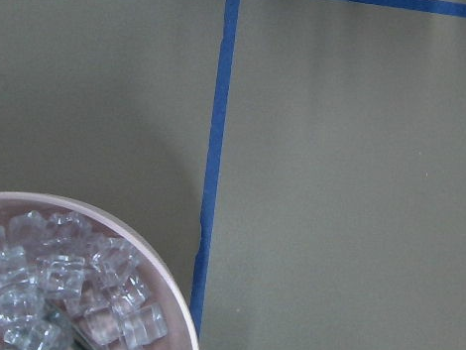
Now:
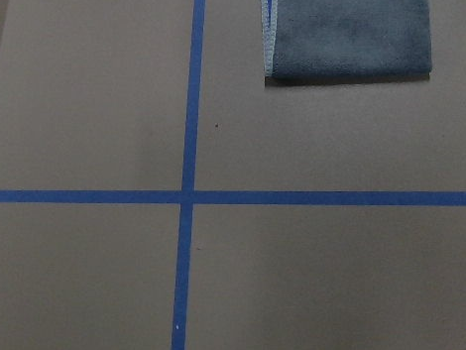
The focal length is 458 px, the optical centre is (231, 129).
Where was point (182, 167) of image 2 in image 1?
out of view
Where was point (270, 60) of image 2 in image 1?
out of view
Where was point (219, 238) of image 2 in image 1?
out of view
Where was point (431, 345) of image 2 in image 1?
out of view
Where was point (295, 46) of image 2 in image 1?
out of view
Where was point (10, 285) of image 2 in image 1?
out of view
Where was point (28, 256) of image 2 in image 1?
out of view
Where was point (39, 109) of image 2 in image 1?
out of view
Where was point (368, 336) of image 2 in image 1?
out of view
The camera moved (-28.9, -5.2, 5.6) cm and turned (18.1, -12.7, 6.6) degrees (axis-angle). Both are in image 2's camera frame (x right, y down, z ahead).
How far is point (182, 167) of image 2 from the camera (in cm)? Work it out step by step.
Match in image 1: out of view, so can't triangulate
Depth by eye ~ 36.0 cm
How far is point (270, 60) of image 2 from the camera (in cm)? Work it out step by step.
Match in image 1: out of view, so can't triangulate
Depth by eye ~ 35.5 cm
